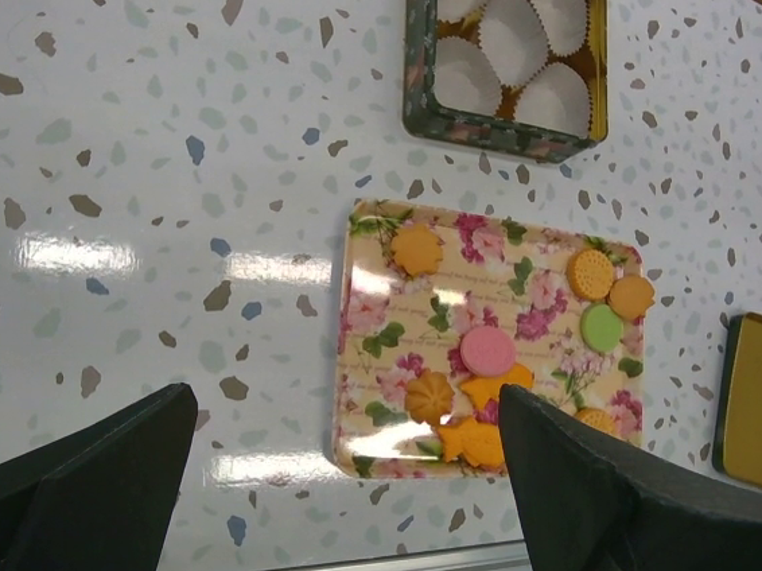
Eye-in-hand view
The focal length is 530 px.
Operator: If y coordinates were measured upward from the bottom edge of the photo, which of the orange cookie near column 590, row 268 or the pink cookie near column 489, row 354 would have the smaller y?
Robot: The pink cookie
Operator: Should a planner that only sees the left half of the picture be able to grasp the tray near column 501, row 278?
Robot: No
